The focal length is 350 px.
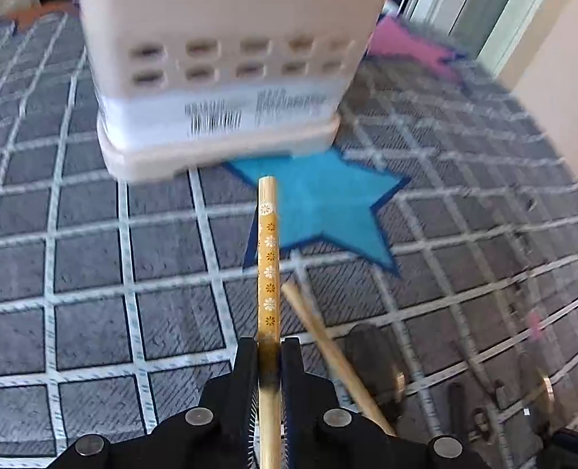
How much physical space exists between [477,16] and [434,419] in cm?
68.8

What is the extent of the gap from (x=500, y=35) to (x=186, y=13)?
2.135 ft

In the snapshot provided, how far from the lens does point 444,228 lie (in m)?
0.225

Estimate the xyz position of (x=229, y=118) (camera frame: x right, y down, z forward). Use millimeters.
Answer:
(-32, -63, 184)

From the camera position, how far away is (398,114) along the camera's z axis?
292mm

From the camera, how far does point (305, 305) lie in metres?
0.172

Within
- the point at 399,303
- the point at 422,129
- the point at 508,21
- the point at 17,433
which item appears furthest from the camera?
the point at 508,21

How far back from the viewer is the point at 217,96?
168 millimetres

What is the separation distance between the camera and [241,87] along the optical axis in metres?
0.169

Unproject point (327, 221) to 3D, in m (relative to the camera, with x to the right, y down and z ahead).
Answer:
(0.022, -0.008, 0.205)

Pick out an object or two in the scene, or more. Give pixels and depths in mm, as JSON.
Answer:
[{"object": "beige utensil holder", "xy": [229, 61], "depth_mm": 153}, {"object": "wooden chopstick", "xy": [268, 267], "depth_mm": 138}]

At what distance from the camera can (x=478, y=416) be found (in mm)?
156

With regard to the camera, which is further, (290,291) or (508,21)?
(508,21)

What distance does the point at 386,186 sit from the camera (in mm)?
234

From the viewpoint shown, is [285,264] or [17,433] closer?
[17,433]

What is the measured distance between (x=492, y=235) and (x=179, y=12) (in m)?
0.244

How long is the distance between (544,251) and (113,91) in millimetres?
325

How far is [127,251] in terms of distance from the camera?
16.7 centimetres
